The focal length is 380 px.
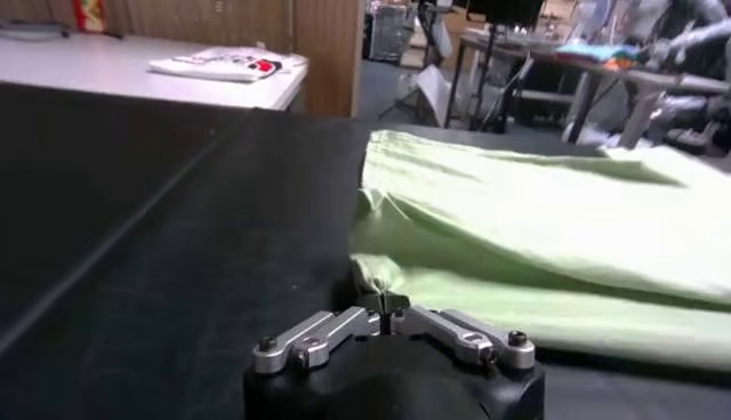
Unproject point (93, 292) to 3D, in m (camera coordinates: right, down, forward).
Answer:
(-0.159, 0.047, 0.216)

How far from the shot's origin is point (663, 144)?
2.897 m

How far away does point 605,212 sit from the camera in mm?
358

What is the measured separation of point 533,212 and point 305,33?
3.486 feet

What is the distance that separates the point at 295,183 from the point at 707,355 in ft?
1.066

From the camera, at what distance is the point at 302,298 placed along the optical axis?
0.231 metres

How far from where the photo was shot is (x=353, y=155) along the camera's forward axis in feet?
1.437

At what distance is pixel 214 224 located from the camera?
29.0cm

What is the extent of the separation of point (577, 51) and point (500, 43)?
75.5cm

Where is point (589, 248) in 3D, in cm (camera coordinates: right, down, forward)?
(17.3, 2.9, 28.8)

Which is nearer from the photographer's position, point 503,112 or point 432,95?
point 503,112

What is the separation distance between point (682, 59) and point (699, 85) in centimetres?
129.3

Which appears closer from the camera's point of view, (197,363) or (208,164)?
(197,363)

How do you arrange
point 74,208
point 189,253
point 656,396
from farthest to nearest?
point 74,208 → point 189,253 → point 656,396

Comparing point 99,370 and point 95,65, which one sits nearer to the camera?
point 99,370

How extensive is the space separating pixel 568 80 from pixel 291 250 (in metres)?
4.212

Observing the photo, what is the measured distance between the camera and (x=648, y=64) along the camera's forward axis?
2264 millimetres

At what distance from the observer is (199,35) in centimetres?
120.2

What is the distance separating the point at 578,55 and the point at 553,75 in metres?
2.266

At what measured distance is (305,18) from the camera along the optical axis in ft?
3.843

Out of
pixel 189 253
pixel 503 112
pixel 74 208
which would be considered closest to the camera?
pixel 189 253

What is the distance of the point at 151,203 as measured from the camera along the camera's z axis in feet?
1.007

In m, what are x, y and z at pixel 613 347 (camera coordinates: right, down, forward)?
(0.143, 0.079, 0.215)
